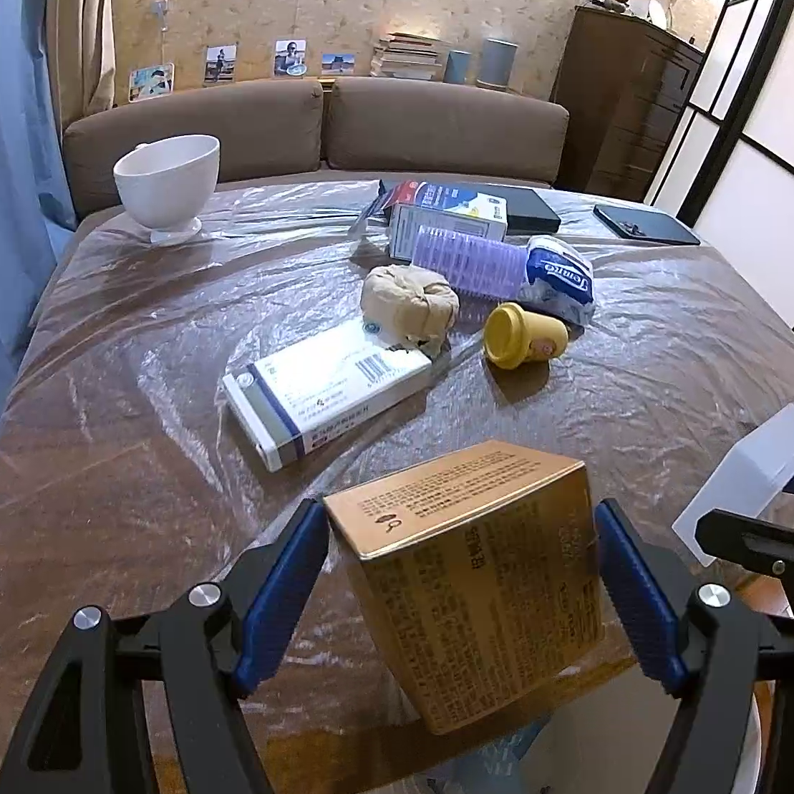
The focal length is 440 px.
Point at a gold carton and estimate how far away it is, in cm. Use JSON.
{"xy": [482, 577], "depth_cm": 8.4}
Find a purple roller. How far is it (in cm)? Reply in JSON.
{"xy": [467, 265], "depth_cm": 26.0}
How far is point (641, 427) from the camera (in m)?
0.241
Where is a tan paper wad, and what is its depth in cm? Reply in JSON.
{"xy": [411, 299], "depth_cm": 21.6}
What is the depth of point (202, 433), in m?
0.180
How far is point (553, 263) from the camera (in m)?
0.282
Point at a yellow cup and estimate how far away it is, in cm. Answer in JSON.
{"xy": [525, 334], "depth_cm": 22.9}
